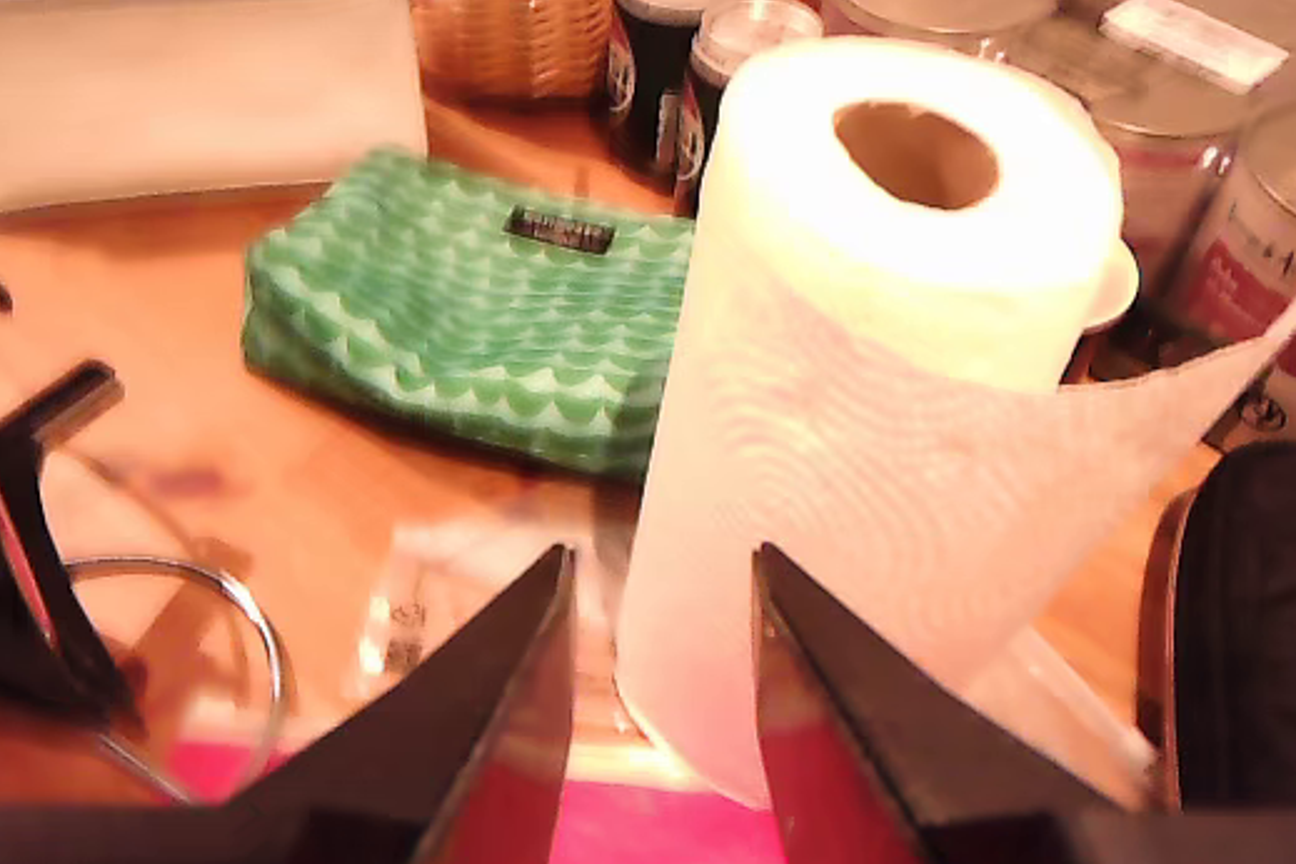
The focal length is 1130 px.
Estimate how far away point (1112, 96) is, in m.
0.46
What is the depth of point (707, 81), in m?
0.49
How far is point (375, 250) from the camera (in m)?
0.51
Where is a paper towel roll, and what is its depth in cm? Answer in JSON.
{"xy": [870, 418], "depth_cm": 22.8}
